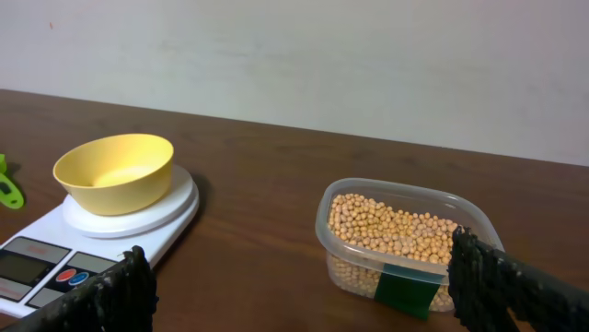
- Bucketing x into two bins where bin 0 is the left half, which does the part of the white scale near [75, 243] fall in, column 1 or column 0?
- Column 0.
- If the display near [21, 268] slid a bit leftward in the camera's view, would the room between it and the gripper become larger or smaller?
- Larger.
